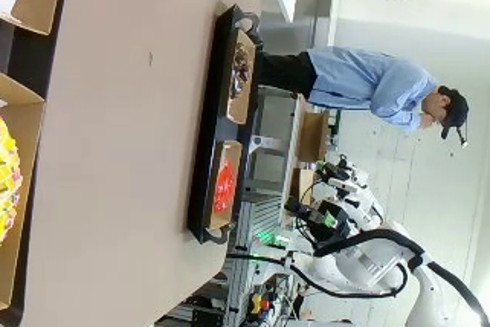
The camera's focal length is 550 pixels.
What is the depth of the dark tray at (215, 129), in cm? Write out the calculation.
True size ≈ 39.4 cm
Opposite edges: (209, 240), (243, 12)
Size in pixels = √((243 − 209)² + (240 − 12)²) = 231 px
Depth = focal length × true size ÷ size in pixels = 550 × 39.4 ÷ 231 = 93.8 cm
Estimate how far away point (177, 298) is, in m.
0.92
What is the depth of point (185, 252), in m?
0.93
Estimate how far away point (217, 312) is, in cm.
266.3
